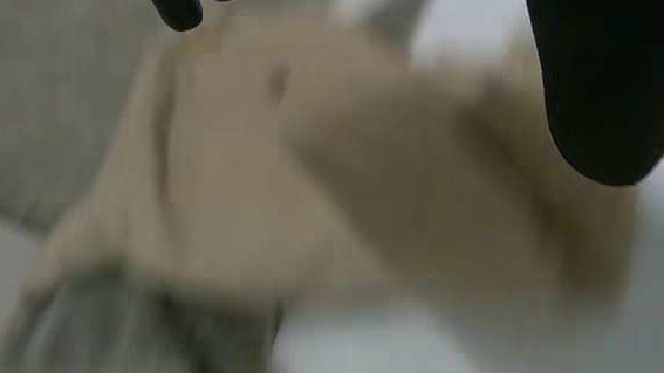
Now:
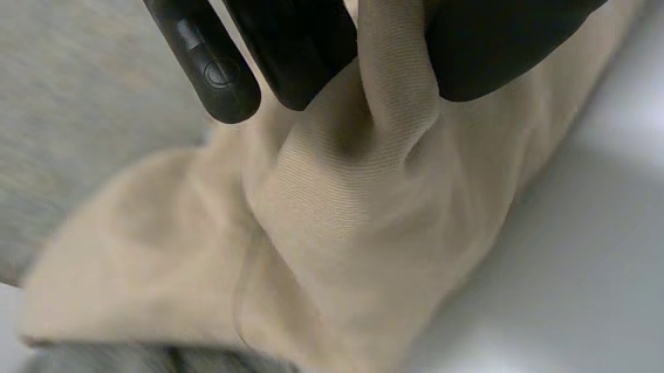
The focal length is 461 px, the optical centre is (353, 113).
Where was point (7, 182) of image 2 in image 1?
[16, 130]
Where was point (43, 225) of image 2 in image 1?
[48, 173]
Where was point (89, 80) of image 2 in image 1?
[101, 39]
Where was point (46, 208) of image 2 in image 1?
[51, 158]
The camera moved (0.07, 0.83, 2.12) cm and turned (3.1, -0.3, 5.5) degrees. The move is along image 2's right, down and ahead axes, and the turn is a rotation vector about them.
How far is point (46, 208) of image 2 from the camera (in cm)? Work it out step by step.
Match in image 1: (51, 158)
Lens distortion: small
With the camera's turn undone = (51, 158) rotated by (-3.1, 0.3, -5.5) degrees = (59, 212)
Shift in x = 59 − 46 = 13 px
Pixels from centre = 59 − 353 = -294 px
Depth = (focal length × move right − pixels from centre × move ahead) ÷ shift = (461 × 0.07 − (-294) × 2.12) ÷ 13 = (32.27 − (-623.28)) ÷ 13 = 655.55 ÷ 13 = 50.4 cm
